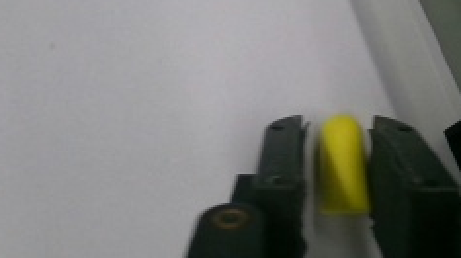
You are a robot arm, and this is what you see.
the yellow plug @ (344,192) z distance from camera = 8.9cm
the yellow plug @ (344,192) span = 2.1cm
